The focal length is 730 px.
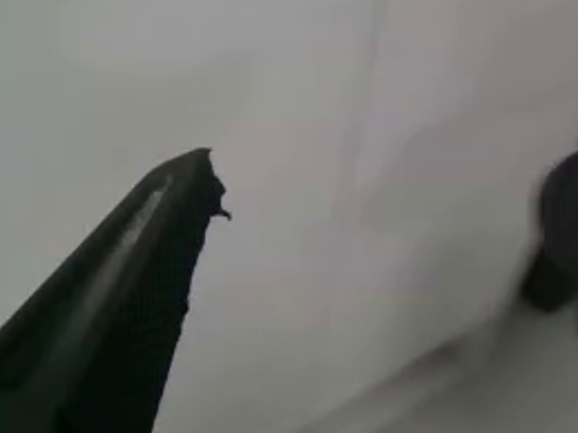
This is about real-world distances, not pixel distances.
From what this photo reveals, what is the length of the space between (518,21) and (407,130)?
0.11 metres

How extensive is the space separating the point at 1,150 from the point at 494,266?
0.44m

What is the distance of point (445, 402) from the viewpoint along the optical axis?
3.064ft

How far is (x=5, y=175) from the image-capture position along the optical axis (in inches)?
12.56

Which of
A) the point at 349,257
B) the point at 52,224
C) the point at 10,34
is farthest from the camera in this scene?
the point at 349,257

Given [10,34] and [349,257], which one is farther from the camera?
[349,257]

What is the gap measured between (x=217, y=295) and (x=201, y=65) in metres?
0.15

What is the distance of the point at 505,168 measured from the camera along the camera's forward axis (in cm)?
54.9

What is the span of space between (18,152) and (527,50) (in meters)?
0.33

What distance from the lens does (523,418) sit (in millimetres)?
941

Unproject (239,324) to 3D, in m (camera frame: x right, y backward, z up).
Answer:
(-0.029, -0.470, -0.068)

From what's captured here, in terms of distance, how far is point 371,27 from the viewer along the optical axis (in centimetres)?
39.1

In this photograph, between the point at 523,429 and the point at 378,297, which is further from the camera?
the point at 523,429

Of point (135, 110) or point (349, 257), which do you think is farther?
point (349, 257)

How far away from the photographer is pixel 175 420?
0.49m

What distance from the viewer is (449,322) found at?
65.1 centimetres

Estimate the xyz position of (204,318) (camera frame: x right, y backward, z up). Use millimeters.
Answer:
(-48, -445, -60)

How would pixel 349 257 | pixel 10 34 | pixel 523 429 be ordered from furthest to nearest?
pixel 523 429
pixel 349 257
pixel 10 34

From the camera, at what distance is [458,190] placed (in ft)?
1.73

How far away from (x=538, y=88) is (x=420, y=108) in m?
0.12

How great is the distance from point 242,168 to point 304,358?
0.646ft

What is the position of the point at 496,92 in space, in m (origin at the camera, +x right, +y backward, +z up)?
(0.143, -0.489, 0.087)

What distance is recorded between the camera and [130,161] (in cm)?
35.0
